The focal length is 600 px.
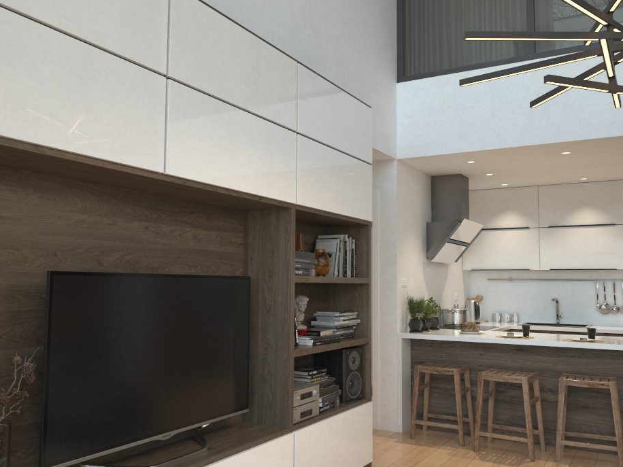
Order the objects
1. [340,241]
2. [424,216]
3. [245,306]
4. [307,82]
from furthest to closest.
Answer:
[424,216]
[340,241]
[307,82]
[245,306]

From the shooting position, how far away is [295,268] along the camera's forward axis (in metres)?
3.30

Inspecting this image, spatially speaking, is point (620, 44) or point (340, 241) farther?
point (340, 241)

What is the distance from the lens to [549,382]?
4880 mm

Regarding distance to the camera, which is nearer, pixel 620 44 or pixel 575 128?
pixel 620 44

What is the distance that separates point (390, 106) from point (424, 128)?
36 centimetres

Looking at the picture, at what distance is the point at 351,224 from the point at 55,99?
7.97 ft

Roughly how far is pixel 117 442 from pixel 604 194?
19.0 feet

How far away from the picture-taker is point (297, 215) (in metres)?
3.56

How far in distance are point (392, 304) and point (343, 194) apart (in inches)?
76.1

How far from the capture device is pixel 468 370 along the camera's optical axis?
5130mm

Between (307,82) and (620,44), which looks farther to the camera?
(307,82)

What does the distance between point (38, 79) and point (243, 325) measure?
64.2 inches

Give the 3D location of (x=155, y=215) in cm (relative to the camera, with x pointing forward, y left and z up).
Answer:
(276, 72, 8)

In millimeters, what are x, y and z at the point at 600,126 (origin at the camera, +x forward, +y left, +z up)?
(4640, -2199, 814)

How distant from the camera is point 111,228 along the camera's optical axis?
2.52 m

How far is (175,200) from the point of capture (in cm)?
287

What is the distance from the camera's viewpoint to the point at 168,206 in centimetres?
283

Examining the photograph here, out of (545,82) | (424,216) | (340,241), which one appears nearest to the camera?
(545,82)

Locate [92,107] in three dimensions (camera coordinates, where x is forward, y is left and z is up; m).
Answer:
(2.05, 0.75, 0.43)

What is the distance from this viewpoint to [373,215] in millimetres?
5500

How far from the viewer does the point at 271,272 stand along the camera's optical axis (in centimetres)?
324

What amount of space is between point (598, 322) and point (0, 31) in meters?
6.59
